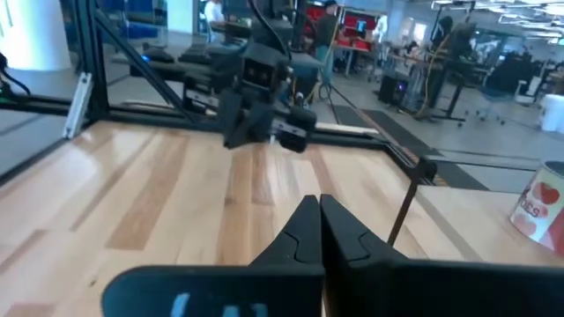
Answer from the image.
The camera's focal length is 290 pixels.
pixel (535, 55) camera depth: 3886 mm
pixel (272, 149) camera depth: 693 mm
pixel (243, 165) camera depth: 596 mm
